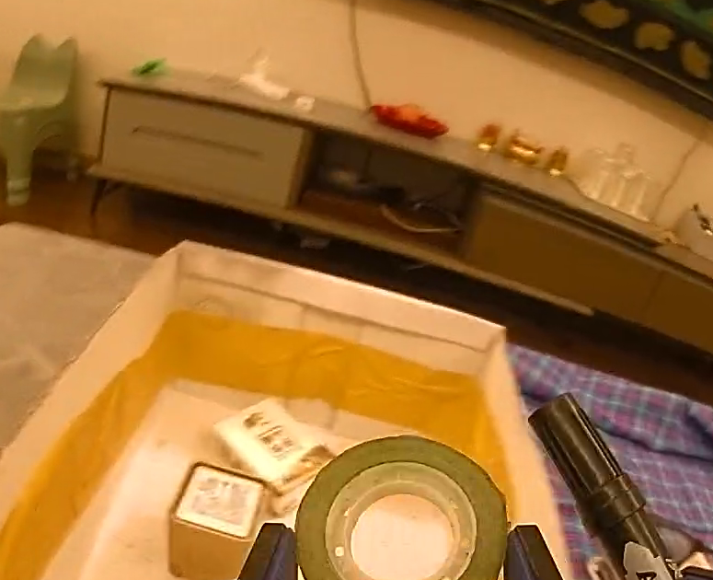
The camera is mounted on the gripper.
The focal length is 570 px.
Q: i need the depth for the small tan carton at (210, 527)
(Unit: centimeters) Tell me briefly.
A: 25.9 cm, roughly.
Q: How far does pixel (680, 75) lie from the point of view of this shot? (Unit: centimeters) Answer in a sentence.
A: Pixel (680, 75) sits about 147.6 cm away.
Q: Estimate, in the real 3D scene, the distance from the small tan carton at (210, 527) to pixel (543, 96). (Unit: centimeters) Tell me briefly.
A: About 173.8 cm, straight-line.
Q: Does pixel (265, 12) sit beyond the 100 cm mark from the camera? (Y/N)
A: Y
Q: Can you tell if the white box at (498, 371) is more than 50 cm away from the camera? (Y/N)
A: N
Q: What is the distance between the camera and the white packet at (270, 438)? (Unit: centimeters) Answer in a sentence.
A: It's about 35.7 cm away.
